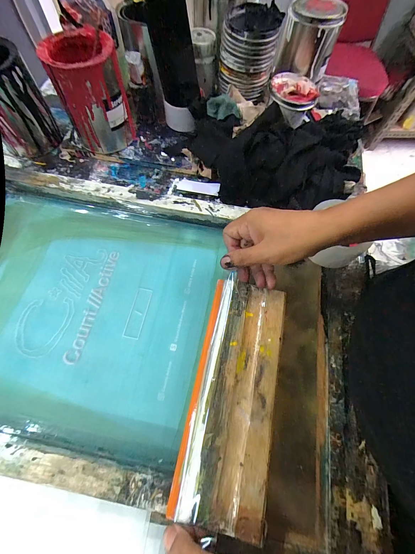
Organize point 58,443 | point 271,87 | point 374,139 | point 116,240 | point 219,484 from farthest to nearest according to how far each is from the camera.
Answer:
point 374,139, point 271,87, point 116,240, point 58,443, point 219,484

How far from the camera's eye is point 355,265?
0.403m

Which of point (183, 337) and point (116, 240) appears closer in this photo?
point (183, 337)

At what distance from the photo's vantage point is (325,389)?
1.100ft

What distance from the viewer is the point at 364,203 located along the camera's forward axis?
0.892 ft

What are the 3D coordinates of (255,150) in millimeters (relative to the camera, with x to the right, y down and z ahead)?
(88, -230, 440)

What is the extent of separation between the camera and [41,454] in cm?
26.7

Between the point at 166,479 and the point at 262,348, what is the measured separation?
0.176 m

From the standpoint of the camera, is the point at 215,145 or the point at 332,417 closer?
the point at 332,417

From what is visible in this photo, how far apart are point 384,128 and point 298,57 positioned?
1.531 m

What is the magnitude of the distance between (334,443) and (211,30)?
73.5 cm

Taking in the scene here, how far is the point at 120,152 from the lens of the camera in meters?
0.476

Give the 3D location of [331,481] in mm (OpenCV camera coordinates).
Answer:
(150, 247, 293)

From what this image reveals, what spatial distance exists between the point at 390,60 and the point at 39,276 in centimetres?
222.2

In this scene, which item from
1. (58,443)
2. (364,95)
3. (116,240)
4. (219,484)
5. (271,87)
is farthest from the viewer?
(364,95)

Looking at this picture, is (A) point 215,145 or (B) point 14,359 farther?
(A) point 215,145

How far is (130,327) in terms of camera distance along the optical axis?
1.166 ft

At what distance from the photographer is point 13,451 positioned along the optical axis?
26.6cm

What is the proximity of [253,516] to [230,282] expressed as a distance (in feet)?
0.818

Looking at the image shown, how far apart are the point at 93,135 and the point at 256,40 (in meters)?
0.332

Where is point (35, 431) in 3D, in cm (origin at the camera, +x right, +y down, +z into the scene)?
(-19.9, 17.9, 28.1)

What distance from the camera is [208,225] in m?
0.423

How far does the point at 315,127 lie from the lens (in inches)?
18.14
